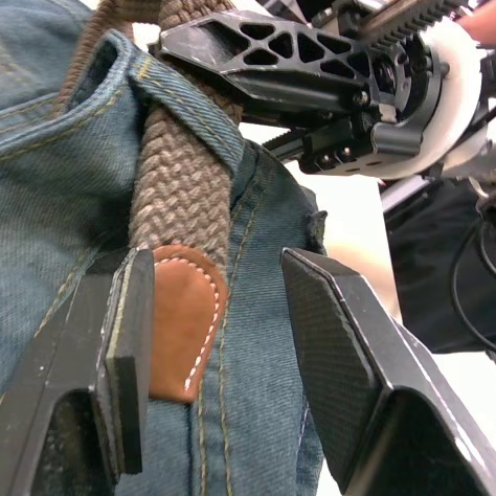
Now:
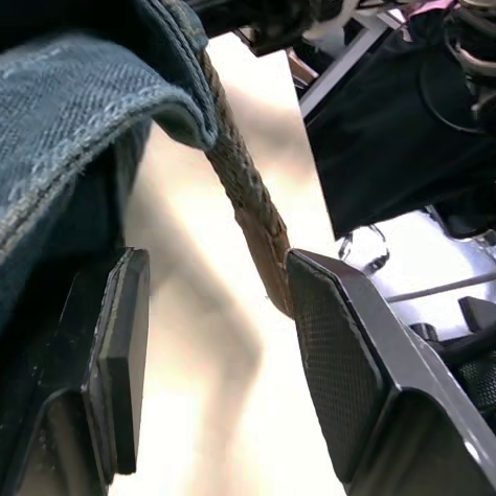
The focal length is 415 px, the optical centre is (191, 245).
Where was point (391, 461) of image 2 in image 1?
on the gripper
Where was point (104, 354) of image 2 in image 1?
on the gripper
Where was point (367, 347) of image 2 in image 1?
on the gripper
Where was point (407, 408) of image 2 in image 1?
on the gripper
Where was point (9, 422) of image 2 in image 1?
on the gripper
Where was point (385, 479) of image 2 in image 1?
on the gripper
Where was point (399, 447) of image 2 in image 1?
on the gripper
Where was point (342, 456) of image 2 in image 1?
on the gripper
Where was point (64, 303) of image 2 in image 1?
on the gripper
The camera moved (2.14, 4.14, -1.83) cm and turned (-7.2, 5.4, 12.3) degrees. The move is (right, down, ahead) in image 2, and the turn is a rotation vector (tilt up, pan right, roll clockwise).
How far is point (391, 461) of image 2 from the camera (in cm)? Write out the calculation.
Match in image 1: it moves with the camera, so can't triangulate
Depth by eye ≈ 5.9 cm
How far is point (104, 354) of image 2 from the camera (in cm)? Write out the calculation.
Match in image 1: it moves with the camera, so can't triangulate
Depth by eye ≈ 5.8 cm
